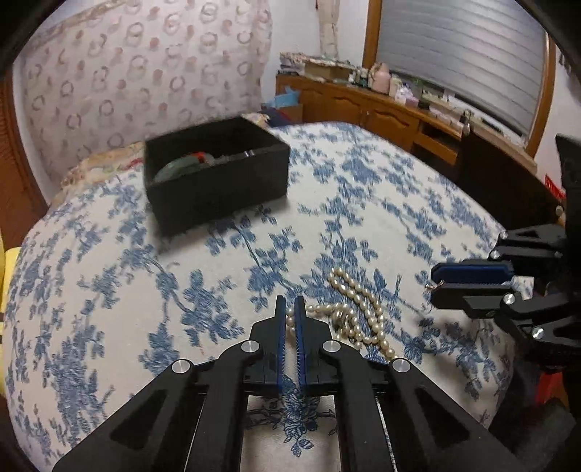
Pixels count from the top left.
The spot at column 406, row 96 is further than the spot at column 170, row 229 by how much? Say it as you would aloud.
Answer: eighty-seven centimetres
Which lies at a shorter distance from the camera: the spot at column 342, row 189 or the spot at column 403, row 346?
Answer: the spot at column 403, row 346
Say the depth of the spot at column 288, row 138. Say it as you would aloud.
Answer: thirty-four centimetres
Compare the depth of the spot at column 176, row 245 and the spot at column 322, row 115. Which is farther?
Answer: the spot at column 322, row 115
